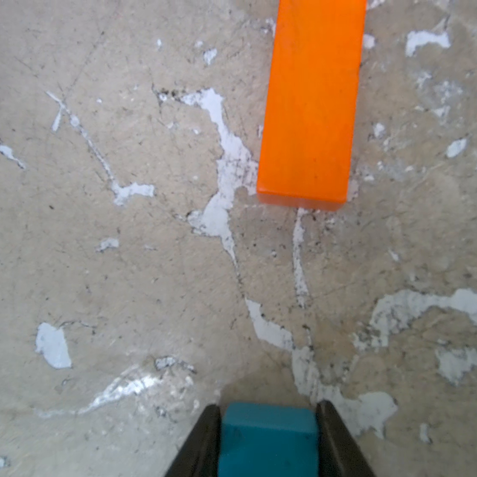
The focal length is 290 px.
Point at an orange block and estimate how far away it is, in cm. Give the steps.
Pixel: (303, 178)
Edges: (267, 97), (355, 106)
Span in the image = √((355 − 267)² + (106 − 97)²) = 88 px
Physical span ≈ 2.8 cm
Depth = focal length × physical span / span in the image = 290 × 2.8 / 88 = 9.2 cm
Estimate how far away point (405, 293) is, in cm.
9.9
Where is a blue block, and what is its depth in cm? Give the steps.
Pixel: (269, 445)
Edges: (219, 457), (317, 458)
Span in the image = √((317 − 219)² + (458 − 457)²) = 98 px
Physical span ≈ 2.8 cm
Depth = focal length × physical span / span in the image = 290 × 2.8 / 98 = 8.3 cm
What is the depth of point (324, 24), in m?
0.093
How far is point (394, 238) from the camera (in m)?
0.101
